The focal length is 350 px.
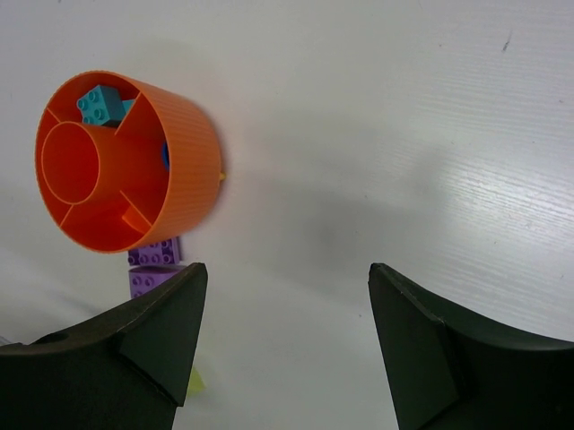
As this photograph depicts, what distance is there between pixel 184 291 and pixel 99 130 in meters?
0.20

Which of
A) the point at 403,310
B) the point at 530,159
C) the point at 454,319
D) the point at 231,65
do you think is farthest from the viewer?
the point at 231,65

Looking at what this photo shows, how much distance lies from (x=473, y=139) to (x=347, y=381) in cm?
23.9

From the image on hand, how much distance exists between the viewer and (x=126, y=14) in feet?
1.22

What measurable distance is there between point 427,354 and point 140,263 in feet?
1.16

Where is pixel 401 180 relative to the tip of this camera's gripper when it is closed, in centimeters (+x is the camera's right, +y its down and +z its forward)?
(9.3, -5.4, 14.5)

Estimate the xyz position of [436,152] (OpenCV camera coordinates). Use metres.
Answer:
(0.114, -0.053, 0.282)

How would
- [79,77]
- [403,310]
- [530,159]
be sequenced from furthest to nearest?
[79,77]
[530,159]
[403,310]

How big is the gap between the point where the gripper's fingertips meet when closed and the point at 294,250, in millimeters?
185

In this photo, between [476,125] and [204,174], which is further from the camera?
[204,174]

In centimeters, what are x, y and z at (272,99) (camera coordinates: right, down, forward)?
(-2.0, -11.0, 32.5)

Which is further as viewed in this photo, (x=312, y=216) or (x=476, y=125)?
(x=312, y=216)

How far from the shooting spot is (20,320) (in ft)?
1.59

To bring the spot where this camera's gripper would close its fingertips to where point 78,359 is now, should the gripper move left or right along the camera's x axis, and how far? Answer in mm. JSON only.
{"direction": "left", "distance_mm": 34}

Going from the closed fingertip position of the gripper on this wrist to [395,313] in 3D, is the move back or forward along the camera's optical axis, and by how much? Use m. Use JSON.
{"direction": "back", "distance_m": 0.036}

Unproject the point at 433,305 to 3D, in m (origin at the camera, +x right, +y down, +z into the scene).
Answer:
(0.038, 0.023, 0.095)

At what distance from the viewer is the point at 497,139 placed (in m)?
0.27

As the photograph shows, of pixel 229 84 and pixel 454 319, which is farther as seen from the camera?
pixel 229 84

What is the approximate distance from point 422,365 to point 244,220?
27.3 cm

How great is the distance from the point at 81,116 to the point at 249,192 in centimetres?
16.3

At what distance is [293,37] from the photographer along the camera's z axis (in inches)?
12.25

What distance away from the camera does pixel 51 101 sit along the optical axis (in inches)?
11.61

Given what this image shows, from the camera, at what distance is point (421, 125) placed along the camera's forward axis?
28.3 cm

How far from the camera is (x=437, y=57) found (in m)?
0.27

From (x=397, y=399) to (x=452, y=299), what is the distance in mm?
203

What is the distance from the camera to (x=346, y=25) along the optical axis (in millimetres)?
295

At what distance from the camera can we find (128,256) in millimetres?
381
